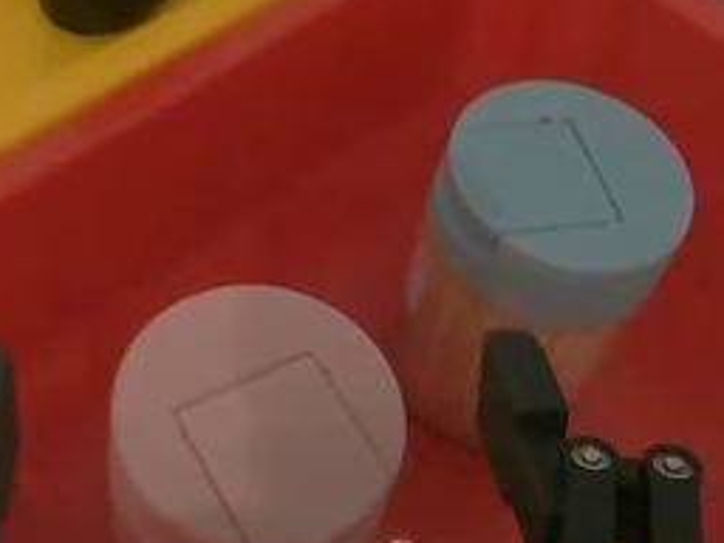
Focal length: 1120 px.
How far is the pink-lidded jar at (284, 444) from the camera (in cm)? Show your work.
Real size: about 5.0 cm
Endpoints: (108, 444), (405, 444)
Apparent size = 405 - 108 = 297 px
Distance from the camera = focal length * real size / apparent size = 1120 * 5.0 / 297 = 18.9 cm
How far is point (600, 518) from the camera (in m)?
0.140
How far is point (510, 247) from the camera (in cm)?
21.6
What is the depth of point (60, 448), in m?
0.266
